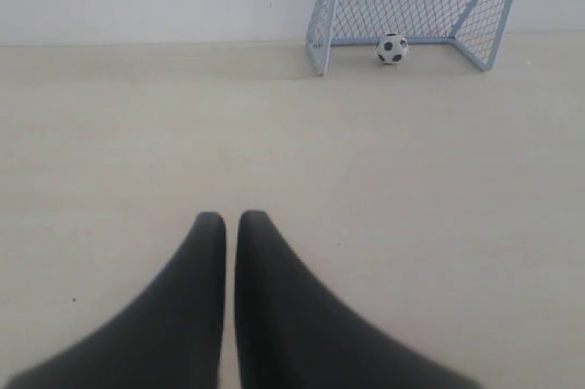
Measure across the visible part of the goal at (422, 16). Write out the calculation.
Actual span ≈ 22.7 cm
Endpoints: (309, 18), (508, 16)
Apparent span = √((508 - 309)² + (18 - 16)²) = 199 px
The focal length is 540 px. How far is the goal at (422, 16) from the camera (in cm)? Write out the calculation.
Distance = focal length × actual span / apparent span = 540 × 22.7 / 199 = 61.6 cm
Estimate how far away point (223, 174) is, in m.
0.464
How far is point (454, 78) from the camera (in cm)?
61.9
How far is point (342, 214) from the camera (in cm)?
42.0
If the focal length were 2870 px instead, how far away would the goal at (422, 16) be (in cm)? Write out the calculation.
Distance = focal length × actual span / apparent span = 2870 × 22.7 / 199 = 327.4 cm
